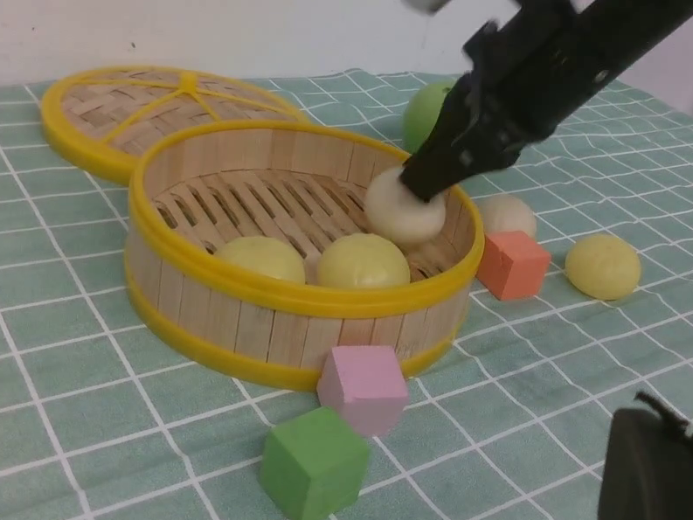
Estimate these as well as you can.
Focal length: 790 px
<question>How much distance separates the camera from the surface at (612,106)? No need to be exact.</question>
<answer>Depth: 101 centimeters.</answer>
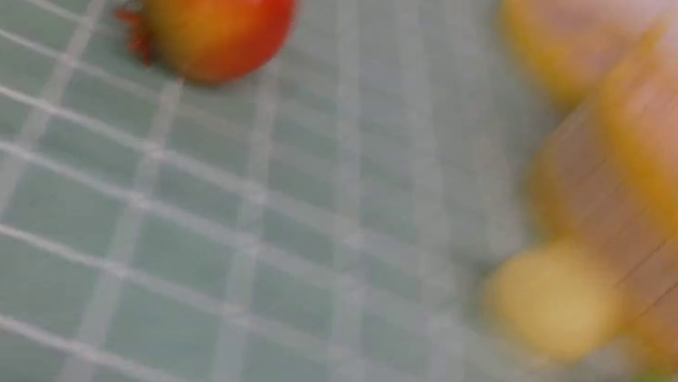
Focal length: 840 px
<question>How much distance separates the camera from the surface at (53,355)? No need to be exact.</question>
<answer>Depth: 24 centimeters.</answer>
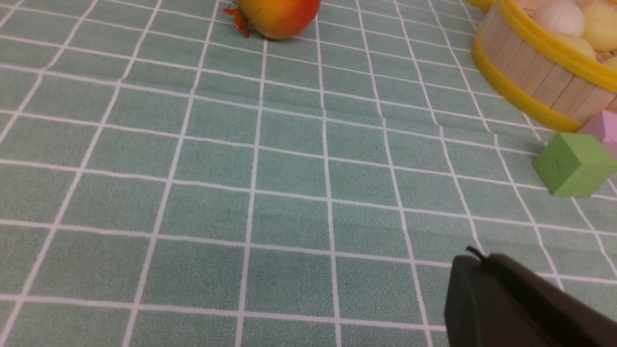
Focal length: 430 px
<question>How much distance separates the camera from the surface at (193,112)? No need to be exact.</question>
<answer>Depth: 29 centimeters.</answer>
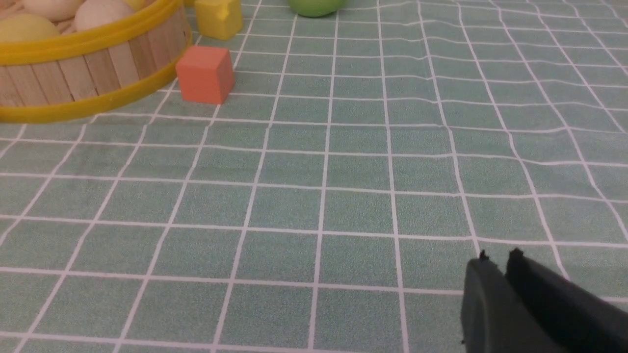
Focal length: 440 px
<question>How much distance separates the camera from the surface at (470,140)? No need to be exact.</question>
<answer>Depth: 33 centimeters.</answer>
